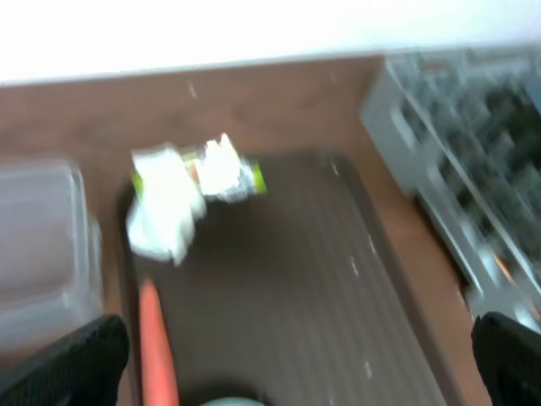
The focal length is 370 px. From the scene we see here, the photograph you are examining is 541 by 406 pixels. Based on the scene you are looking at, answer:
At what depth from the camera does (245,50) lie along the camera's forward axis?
1.870 feet

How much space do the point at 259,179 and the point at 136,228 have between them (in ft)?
0.517

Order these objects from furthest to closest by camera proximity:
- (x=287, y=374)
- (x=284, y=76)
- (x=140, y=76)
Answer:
(x=284, y=76) → (x=140, y=76) → (x=287, y=374)

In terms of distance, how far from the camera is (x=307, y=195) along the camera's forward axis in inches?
18.52

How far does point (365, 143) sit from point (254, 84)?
19.4cm

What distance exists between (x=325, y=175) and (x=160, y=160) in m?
0.208

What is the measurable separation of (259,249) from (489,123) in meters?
0.376

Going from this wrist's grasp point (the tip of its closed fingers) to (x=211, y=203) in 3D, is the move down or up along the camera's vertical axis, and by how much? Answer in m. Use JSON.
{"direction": "up", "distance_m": 0.033}

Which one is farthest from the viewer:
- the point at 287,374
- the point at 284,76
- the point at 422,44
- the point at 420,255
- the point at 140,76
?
the point at 422,44

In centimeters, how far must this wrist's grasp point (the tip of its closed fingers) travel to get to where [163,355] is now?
28.4

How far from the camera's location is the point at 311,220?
0.453 meters

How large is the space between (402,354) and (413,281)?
0.294 ft

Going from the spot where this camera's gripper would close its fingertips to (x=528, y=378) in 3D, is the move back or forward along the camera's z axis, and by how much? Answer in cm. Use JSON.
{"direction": "back", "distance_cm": 2.4}

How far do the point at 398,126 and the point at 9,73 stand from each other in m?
0.515

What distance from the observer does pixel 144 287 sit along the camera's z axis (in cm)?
37.7

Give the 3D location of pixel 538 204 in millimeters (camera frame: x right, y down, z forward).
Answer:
(354, 2, 452)

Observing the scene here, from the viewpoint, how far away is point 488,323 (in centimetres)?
8.6

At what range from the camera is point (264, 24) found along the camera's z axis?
54.0 cm

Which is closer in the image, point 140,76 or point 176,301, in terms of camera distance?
point 176,301

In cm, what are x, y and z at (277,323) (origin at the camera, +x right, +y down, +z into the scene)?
(0.8, 12.6, 38.5)

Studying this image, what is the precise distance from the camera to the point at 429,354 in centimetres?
38.3

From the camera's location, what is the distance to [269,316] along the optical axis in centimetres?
38.8

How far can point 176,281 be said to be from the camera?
39.6cm

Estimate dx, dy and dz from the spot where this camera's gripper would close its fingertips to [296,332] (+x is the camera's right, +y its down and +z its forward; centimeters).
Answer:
(2.1, 10.1, 28.7)

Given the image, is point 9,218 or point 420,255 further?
point 420,255

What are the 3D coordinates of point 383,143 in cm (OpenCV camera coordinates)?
(16.3, -8.5, 51.4)

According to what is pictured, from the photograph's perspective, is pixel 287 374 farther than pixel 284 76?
No
